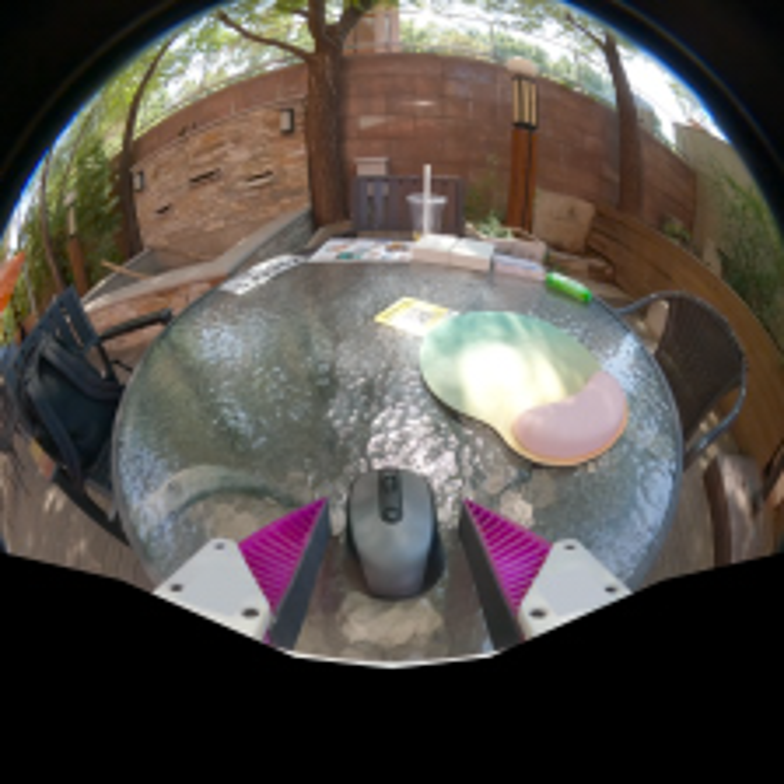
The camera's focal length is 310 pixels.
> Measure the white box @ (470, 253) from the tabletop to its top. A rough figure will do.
1 inch
